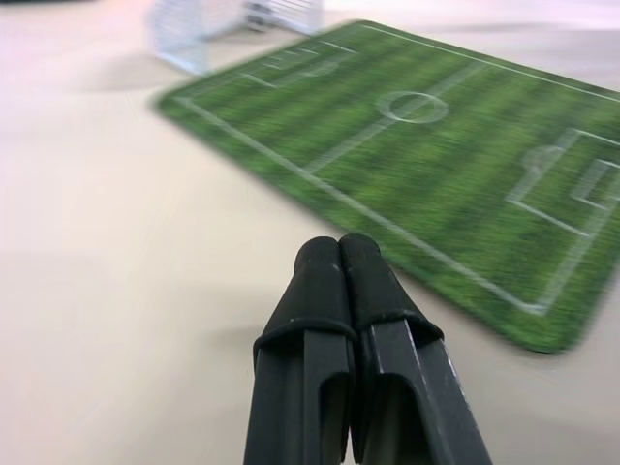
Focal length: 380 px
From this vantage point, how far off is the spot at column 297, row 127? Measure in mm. About 206 mm from the camera.
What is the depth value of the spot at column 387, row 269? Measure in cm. Maybe 8.0 cm.
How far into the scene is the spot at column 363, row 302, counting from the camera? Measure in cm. 7.0 cm from the camera.
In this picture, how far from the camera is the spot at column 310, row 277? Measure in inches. Around 2.9 in.
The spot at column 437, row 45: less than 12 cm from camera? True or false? false
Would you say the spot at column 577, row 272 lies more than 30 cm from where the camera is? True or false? false
